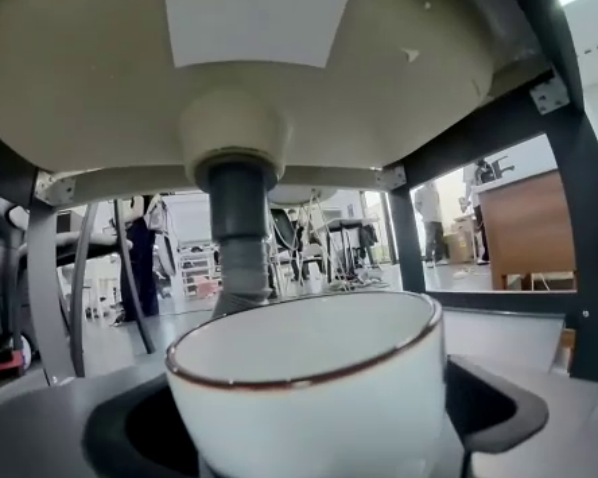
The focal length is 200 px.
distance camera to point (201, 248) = 5.473 m
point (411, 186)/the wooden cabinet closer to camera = point (411, 186)
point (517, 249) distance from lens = 0.500 m
